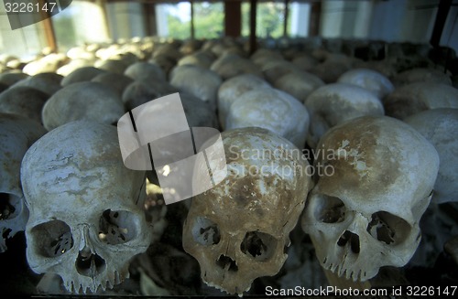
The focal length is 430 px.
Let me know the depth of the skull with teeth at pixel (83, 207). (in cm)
42.6 centimetres

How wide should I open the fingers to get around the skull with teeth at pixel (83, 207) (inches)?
4.6 inches

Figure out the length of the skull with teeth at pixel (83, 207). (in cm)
17.5 centimetres

